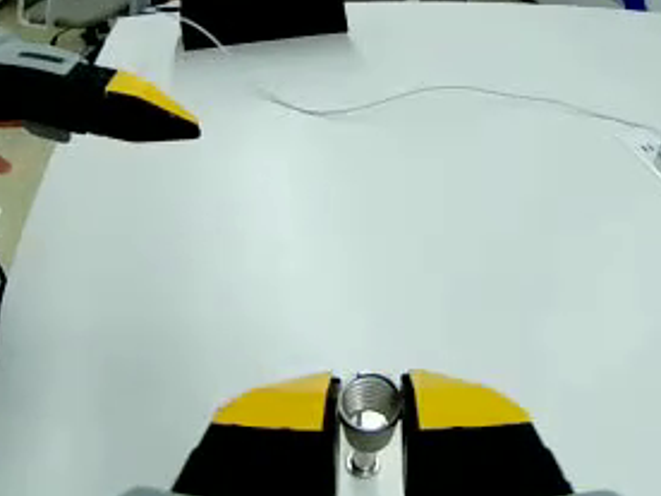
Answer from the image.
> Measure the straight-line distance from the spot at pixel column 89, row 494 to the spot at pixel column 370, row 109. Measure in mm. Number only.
420
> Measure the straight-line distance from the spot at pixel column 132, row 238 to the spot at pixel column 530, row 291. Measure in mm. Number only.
281
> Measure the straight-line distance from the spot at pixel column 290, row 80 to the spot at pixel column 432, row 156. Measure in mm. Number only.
199
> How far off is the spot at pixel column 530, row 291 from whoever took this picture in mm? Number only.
322
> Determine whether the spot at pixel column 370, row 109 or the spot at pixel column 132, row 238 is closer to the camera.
spot at pixel column 132, row 238
